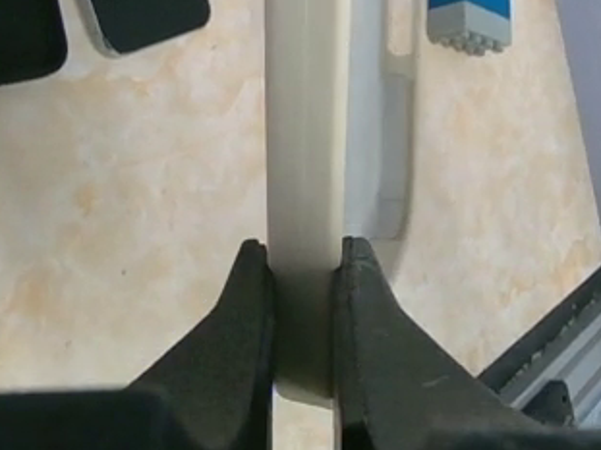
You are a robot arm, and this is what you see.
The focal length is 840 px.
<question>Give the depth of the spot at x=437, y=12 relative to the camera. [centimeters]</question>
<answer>57.2 centimeters</answer>
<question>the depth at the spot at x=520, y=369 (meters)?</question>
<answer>0.651 meters</answer>
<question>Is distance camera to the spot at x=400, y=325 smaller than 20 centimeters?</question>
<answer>yes</answer>
